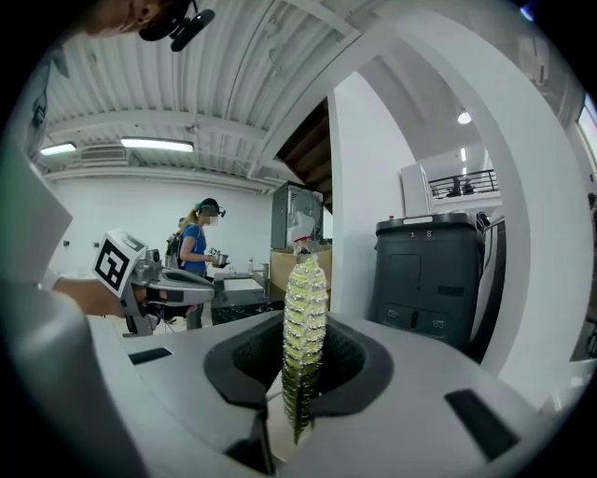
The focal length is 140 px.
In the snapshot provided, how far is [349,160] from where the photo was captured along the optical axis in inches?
37.96

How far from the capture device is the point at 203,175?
8.261ft

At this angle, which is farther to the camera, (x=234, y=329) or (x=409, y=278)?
(x=409, y=278)

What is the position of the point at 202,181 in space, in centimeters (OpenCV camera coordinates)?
(-220.6, -134.3, 270.3)

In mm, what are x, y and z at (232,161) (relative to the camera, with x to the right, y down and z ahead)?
(-1465, -1711, 2672)

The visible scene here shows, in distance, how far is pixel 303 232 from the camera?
1.80m

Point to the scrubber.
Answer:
(305, 285)

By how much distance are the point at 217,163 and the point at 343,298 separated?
3.47 meters

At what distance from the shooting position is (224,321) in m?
0.66

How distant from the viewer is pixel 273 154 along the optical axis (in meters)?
2.15

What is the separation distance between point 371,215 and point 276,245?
124.8cm

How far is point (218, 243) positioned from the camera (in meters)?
2.93

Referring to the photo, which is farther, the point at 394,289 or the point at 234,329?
the point at 394,289

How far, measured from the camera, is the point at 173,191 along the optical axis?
97.53 inches

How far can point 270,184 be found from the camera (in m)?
3.20

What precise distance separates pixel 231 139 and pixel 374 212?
8.374ft

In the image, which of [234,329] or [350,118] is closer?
[234,329]

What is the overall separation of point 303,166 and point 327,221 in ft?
4.21
